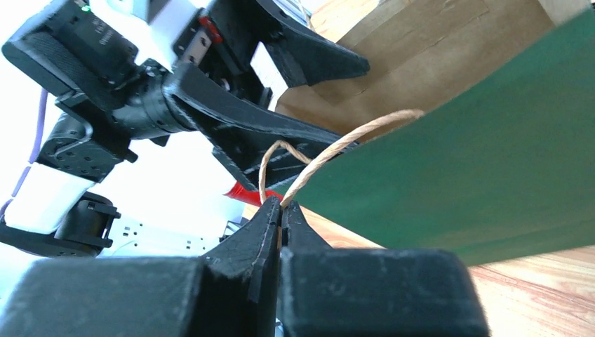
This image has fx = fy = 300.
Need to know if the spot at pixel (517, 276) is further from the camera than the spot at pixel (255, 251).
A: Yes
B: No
A: Yes

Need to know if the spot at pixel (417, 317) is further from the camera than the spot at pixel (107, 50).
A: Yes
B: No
B: No

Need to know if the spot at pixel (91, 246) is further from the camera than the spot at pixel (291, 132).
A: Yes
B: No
A: Yes

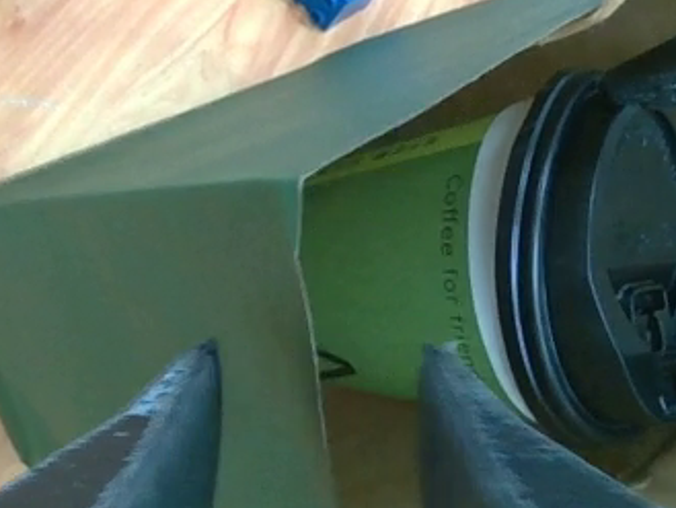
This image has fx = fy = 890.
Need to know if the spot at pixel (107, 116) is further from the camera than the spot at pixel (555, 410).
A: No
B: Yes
B: Yes

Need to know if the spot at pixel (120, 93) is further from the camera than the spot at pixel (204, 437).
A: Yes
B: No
A: Yes

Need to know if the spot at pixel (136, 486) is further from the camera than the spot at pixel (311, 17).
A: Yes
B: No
B: No

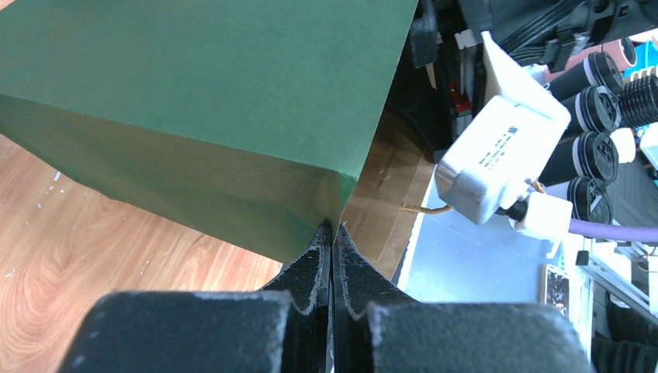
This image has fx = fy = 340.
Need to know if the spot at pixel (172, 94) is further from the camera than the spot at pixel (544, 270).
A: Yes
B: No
B: No

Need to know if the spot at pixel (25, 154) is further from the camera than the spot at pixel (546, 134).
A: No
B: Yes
B: Yes

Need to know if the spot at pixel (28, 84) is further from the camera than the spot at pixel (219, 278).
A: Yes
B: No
B: No

